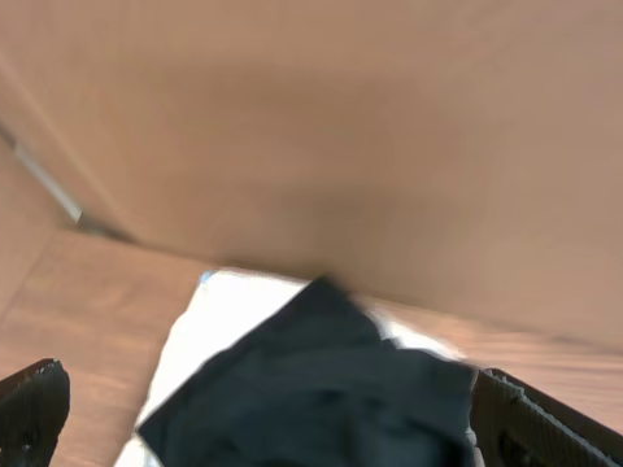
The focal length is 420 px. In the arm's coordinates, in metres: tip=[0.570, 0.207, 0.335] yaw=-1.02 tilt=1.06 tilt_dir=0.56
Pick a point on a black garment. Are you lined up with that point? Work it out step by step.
Black garment: pixel (313, 397)
Spot straight below the gripper: below the image
Offset right in the image ≈ 0.027 m
Offset up in the image ≈ 0.047 m
Image right, in the arm's axes = (cos(yaw), sin(yaw)) = (cos(-1.02), sin(-1.02)) = (0.523, -0.852)
Image up, in the arm's axes = (-sin(yaw), cos(yaw)) = (0.852, 0.523)
Move = offset right × image right + offset up × image up = 0.027 × (0.523, -0.852) + 0.047 × (0.852, 0.523) = (0.054, 0.002) m
Target = tip + move = (0.570, 0.207) + (0.054, 0.002) = (0.624, 0.209) m
Distance to move = √(0.054² + 0.002²) = 0.054 m
Lined up (within 0.02 m)? 0.054 ≥ 0.02, so no
